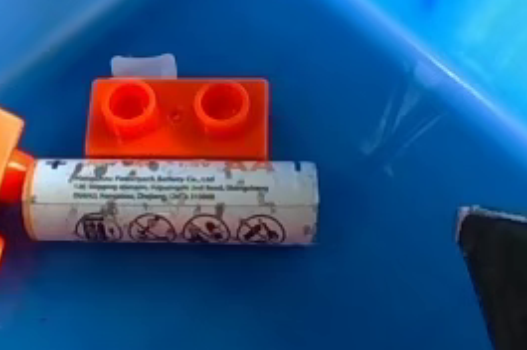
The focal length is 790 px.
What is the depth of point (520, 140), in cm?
15.0
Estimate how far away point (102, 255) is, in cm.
14.6
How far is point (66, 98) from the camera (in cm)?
16.0
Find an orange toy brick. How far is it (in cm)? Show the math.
Position in the image: (140, 116)
Edge pixels: (90, 117), (267, 120)
Apparent size = sqrt((267 - 90)^2 + (120 - 117)^2) = 177 px
True size ≈ 3.2 cm
Distance from the camera = focal length * true size / apparent size = 790 * 3.2 / 177 = 14.3 cm
